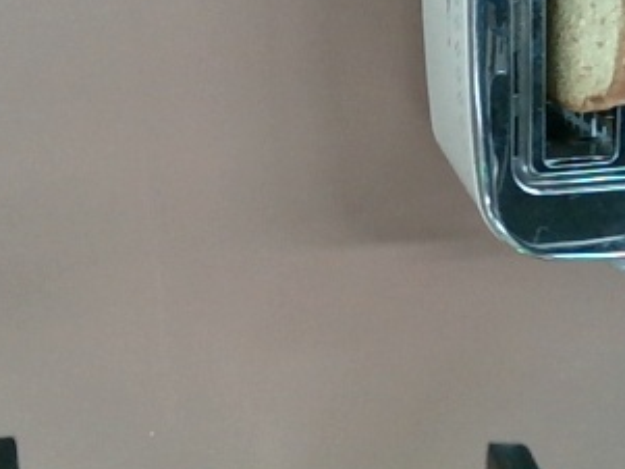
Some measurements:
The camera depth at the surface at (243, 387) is 65cm.
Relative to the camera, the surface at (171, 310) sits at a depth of 62cm.
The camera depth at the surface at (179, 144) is 57cm.
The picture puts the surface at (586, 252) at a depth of 42cm.
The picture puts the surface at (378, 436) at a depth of 67cm.
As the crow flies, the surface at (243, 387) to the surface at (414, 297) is 15cm.
